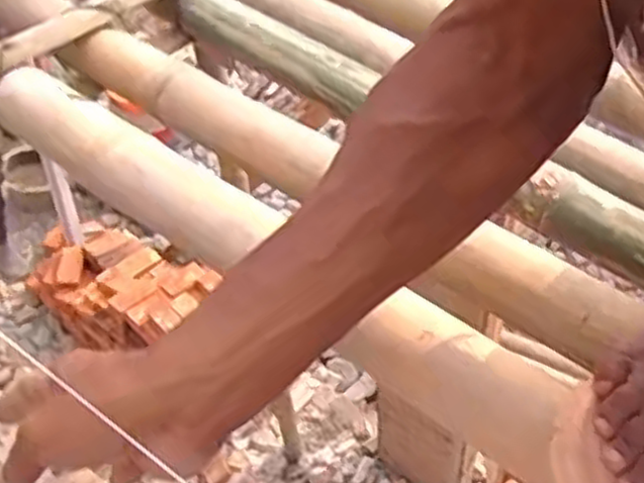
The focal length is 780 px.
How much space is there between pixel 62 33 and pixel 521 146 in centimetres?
48.0

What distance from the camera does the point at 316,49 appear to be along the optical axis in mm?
702

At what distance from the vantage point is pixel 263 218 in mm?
557

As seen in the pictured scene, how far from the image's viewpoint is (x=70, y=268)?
8.837ft

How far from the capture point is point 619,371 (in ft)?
1.344

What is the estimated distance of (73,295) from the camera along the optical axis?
2672 millimetres

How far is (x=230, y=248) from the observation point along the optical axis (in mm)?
548

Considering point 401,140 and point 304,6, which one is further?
point 304,6

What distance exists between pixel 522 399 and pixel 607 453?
7.1 centimetres

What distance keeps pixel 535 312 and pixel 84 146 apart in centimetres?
36.0

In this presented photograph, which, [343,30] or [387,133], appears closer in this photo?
[387,133]

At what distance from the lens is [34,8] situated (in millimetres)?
757

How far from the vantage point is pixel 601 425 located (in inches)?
15.46

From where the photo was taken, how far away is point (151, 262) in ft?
8.929

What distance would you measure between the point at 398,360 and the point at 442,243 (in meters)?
0.114

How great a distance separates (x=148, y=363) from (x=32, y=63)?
1.329ft

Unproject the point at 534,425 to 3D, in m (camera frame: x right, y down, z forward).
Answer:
(0.124, 0.107, 0.438)

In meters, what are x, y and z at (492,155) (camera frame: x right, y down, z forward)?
(0.082, -0.041, 0.366)

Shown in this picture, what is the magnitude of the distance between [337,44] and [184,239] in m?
0.266

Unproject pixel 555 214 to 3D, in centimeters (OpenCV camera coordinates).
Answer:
(17.4, -2.0, 56.2)
